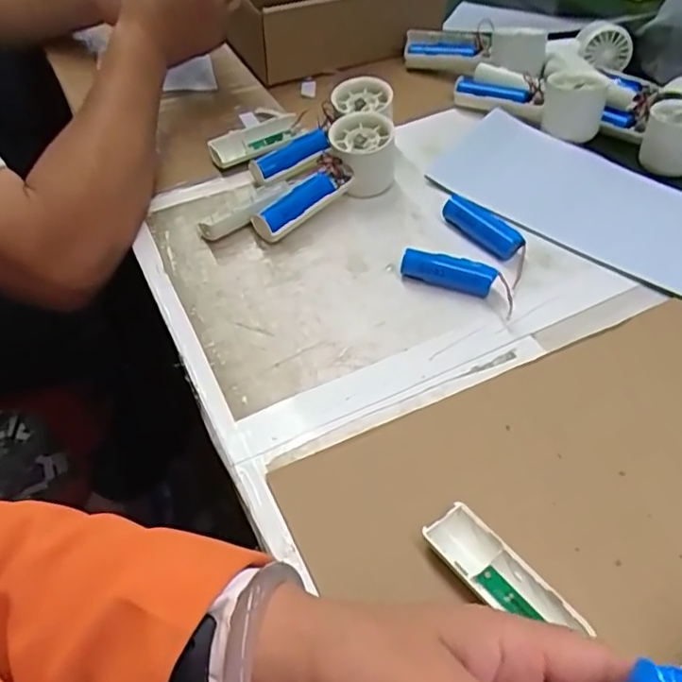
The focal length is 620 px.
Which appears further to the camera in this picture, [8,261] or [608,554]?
[8,261]

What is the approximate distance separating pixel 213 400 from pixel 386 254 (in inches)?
7.53

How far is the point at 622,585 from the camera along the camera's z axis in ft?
1.130

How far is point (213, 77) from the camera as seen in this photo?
69.8 cm

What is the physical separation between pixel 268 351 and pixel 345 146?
21.2cm

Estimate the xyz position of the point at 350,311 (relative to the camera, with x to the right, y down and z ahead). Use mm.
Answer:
(8, -23, 476)

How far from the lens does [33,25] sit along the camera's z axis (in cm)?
76.8

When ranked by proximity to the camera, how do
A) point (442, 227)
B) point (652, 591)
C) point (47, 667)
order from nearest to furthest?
1. point (47, 667)
2. point (652, 591)
3. point (442, 227)

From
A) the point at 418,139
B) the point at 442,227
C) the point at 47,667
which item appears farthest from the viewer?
the point at 418,139

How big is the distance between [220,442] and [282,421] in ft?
0.140

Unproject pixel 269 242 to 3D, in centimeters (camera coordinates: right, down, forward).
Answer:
(-6.0, -8.3, 51.9)

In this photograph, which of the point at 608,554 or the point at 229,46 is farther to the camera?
the point at 229,46

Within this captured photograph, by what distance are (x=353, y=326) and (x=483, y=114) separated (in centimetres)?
31.0

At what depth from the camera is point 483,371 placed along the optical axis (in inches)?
17.38

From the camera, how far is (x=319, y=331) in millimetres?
463

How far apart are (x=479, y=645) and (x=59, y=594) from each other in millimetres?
180

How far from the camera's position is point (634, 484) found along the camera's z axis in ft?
1.262

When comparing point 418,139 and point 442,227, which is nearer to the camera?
point 442,227

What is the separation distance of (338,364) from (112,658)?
23.9cm

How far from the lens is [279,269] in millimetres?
503

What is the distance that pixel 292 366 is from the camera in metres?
0.442

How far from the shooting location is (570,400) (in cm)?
41.8

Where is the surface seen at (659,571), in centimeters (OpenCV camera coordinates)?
(18.1, 13.0, 35.0)
